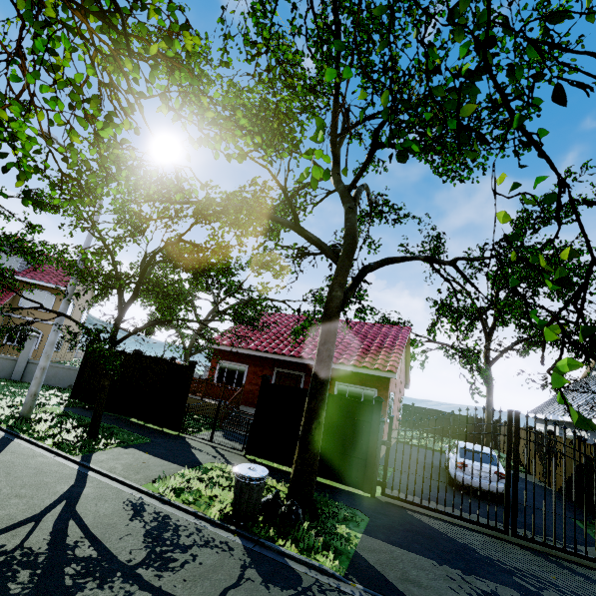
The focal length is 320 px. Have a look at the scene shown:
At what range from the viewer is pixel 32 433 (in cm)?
887

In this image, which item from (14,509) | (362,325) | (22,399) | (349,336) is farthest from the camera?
(362,325)

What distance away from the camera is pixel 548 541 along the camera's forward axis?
7.76 metres

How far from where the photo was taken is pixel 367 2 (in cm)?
826

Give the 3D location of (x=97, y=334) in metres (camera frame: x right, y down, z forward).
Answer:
(-5.29, 0.99, 8.36)

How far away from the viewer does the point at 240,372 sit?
1757 centimetres

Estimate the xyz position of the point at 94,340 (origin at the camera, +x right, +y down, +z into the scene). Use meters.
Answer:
(-5.10, 1.09, 7.95)

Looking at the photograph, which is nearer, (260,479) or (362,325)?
(260,479)

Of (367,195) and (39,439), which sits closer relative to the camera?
(39,439)

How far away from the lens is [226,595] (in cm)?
402

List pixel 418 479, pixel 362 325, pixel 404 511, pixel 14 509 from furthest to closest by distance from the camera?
pixel 362 325 > pixel 418 479 > pixel 404 511 > pixel 14 509

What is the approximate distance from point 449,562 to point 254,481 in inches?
156

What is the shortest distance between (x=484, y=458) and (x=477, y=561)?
690cm

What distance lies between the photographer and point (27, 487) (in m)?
5.79

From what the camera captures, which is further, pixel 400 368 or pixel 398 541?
pixel 400 368

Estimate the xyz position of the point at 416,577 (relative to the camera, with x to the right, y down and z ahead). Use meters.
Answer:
(1.99, 4.68, 5.24)

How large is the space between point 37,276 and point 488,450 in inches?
1268

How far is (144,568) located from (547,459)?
59.0ft

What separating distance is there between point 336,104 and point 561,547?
1303 cm

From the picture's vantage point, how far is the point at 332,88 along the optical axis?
9.11 meters

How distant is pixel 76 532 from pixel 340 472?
652 centimetres

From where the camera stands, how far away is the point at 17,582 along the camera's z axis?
3.57m

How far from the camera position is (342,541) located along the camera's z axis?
230 inches
